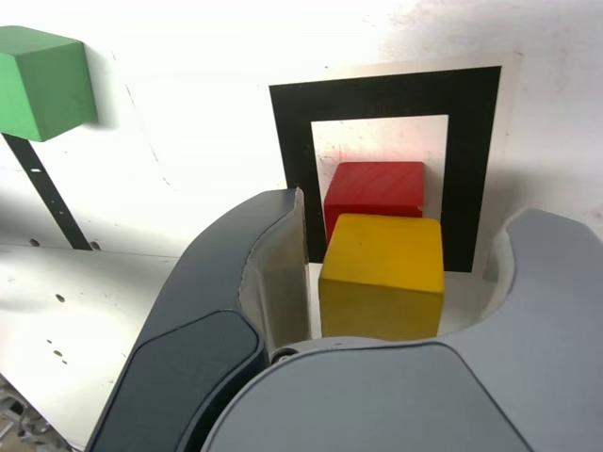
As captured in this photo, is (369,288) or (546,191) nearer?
(369,288)

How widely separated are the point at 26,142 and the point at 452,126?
25.5 centimetres

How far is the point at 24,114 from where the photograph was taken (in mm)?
169

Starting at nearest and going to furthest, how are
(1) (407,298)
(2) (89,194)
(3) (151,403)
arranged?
1. (3) (151,403)
2. (1) (407,298)
3. (2) (89,194)

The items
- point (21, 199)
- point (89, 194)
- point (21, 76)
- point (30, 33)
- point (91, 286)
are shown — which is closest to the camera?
point (21, 76)

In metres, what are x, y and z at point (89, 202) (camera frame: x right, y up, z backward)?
(-0.144, 0.016, -0.252)

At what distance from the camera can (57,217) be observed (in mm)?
272

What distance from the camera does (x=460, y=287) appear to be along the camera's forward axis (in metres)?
0.208

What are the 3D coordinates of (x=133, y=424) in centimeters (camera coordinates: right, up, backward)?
(-2.7, -3.2, -5.9)

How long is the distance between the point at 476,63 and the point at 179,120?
0.143 meters

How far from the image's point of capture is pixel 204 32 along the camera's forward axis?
165 mm

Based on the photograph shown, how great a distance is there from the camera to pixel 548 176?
0.160 metres

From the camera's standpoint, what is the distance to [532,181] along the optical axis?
0.537ft

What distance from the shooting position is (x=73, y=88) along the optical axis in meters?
0.186

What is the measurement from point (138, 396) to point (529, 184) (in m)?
0.173

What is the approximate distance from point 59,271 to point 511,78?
34.9cm

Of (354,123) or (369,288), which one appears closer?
(369,288)

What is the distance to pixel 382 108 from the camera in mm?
163

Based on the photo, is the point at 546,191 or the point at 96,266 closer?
the point at 546,191

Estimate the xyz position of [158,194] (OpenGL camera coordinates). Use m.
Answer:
(-0.087, 0.020, -0.230)

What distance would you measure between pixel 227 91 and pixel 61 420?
615mm

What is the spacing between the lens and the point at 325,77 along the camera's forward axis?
0.162 metres

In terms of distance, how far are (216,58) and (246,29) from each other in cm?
2.1
